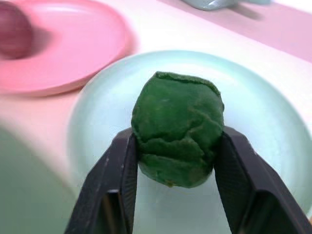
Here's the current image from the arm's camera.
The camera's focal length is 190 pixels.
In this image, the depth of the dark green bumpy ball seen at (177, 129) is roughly 74 mm.
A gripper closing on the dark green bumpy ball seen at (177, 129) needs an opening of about 37 mm.
